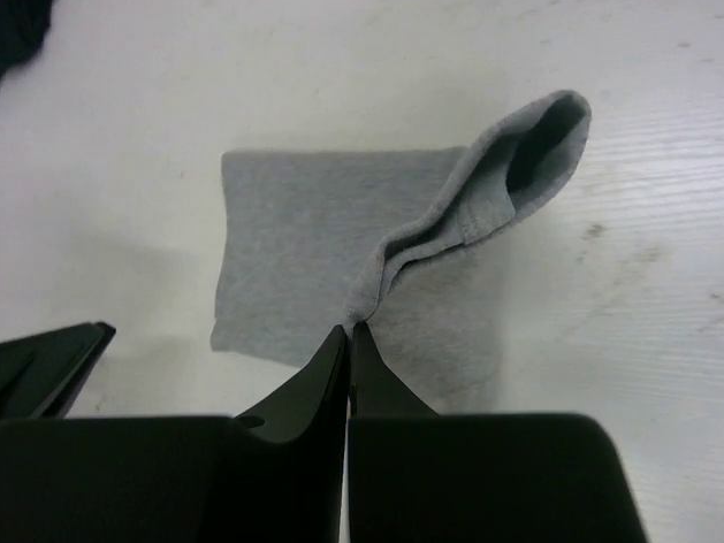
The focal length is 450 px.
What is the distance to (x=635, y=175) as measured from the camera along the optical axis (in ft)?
0.824

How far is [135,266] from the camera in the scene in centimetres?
42.8

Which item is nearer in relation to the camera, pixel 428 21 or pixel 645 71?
pixel 645 71

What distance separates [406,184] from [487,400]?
15.2cm

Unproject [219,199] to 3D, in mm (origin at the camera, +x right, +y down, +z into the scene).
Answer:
(-121, -61, 384)

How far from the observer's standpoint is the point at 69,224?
47.3cm

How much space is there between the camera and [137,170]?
0.428 m

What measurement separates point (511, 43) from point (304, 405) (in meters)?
0.280

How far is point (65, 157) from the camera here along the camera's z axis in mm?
478

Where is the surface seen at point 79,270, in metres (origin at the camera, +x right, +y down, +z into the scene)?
(-0.290, -0.001, 0.464)

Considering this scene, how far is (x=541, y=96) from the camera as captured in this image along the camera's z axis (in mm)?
275

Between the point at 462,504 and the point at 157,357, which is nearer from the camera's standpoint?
the point at 462,504

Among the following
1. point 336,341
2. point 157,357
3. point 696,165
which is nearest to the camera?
point 336,341

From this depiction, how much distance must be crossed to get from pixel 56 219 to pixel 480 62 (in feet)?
1.485

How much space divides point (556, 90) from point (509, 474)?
0.952 feet

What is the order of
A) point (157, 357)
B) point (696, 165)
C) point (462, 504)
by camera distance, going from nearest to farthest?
point (462, 504) → point (696, 165) → point (157, 357)

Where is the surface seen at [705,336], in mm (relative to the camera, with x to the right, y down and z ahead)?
(183, 35, 236)

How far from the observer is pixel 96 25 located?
1.506ft

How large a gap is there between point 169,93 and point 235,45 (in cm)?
8.1

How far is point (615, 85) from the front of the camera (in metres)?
0.256

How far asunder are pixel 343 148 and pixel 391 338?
0.142 metres

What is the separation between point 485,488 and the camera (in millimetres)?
30

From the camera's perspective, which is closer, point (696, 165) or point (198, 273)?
point (696, 165)
